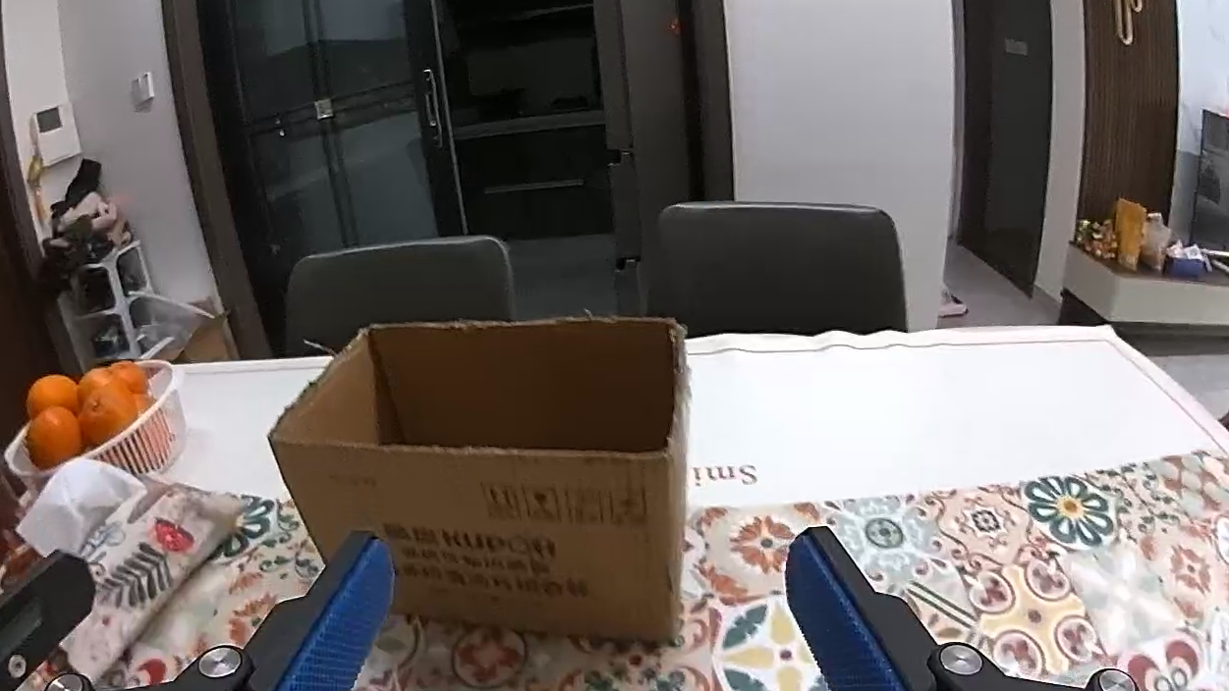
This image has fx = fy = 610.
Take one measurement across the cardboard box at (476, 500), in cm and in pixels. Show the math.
Actual span ≈ 20.0 cm
Edges: (474, 622), (480, 322)
Span in the image = √((480 − 474)² + (622 − 322)²) = 300 px
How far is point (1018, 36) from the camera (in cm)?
212.1
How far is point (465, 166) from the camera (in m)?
3.339
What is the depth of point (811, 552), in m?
0.104
